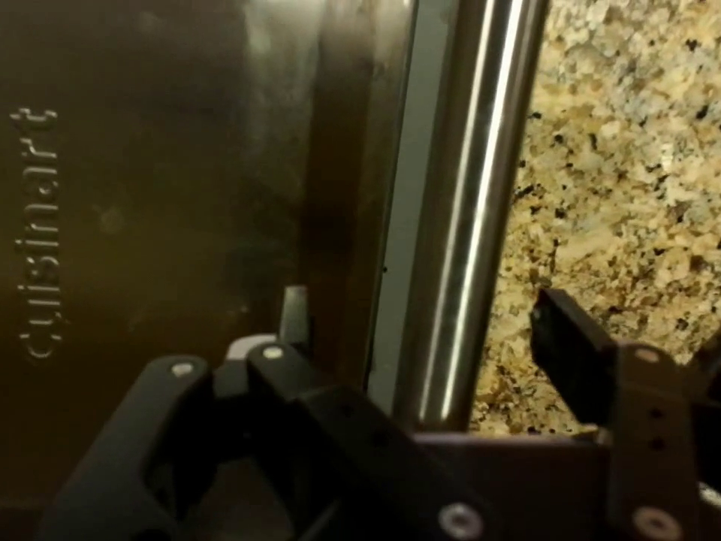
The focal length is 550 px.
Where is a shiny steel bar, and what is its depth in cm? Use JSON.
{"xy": [496, 25], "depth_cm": 10.8}
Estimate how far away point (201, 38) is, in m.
0.157
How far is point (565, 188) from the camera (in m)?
0.323
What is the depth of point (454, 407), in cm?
12.9
